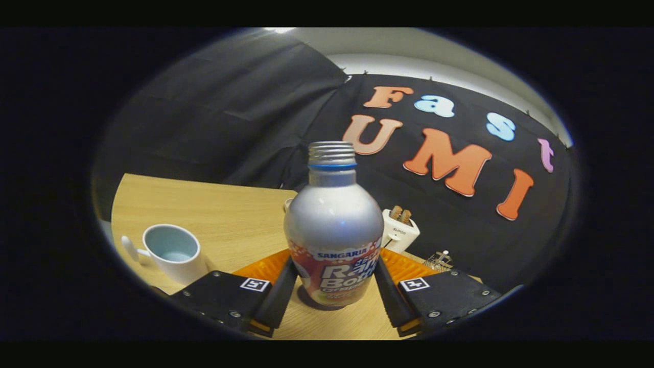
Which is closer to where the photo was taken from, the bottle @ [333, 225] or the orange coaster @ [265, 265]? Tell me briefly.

Looks like the bottle.

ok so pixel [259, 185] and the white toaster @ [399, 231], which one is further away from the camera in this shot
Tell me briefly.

It's pixel [259, 185].

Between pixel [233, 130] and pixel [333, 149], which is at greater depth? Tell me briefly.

Pixel [233, 130] is more distant.

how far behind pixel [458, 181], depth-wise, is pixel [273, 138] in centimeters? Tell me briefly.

Depth difference is 22.8 centimeters.

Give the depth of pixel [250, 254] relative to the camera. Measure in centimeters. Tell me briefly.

Estimated at 28.7 centimeters.

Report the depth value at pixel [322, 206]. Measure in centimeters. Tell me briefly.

The depth is 8.9 centimeters.

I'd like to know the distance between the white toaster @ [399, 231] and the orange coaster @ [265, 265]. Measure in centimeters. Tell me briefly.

Just about 36.9 centimeters.

